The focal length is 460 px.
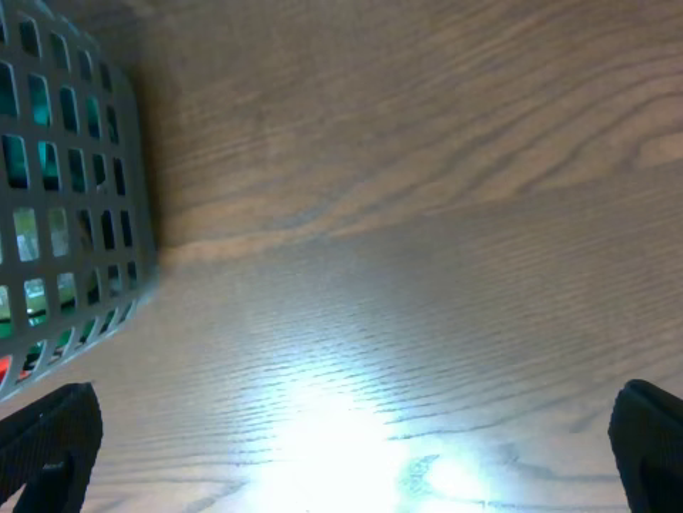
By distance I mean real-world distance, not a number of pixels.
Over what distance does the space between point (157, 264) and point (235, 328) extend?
8.1 centimetres

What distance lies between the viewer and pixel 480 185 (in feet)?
1.074

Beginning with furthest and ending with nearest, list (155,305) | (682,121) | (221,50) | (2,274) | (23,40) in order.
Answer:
1. (155,305)
2. (221,50)
3. (682,121)
4. (23,40)
5. (2,274)

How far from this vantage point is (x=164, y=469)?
39.9cm

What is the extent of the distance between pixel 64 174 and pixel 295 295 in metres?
0.172

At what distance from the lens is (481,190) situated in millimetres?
327

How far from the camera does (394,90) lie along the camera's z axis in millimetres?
331

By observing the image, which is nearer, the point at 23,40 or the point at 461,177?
the point at 23,40

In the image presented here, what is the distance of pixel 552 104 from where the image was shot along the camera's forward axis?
31.3 cm

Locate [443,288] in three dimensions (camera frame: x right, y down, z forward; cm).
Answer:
(7.6, 2.4, 34.0)

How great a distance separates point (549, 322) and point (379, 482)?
18.2cm

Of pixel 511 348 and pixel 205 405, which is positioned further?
pixel 205 405

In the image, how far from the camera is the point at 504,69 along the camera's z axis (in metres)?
0.316

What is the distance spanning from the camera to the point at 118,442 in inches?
15.92

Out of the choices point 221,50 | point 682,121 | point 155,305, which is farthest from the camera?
point 155,305

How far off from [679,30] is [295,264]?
1.015 feet

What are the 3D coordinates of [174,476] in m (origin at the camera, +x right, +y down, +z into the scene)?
(-0.142, 0.187, 0.398)

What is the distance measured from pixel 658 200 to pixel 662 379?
12.7 centimetres

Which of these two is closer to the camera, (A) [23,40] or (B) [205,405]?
(A) [23,40]

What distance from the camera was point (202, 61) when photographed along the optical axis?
0.356m

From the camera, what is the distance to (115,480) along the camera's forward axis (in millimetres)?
409

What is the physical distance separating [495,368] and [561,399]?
0.052m

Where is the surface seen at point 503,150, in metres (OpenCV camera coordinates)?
(0.115, -0.075, 0.322)
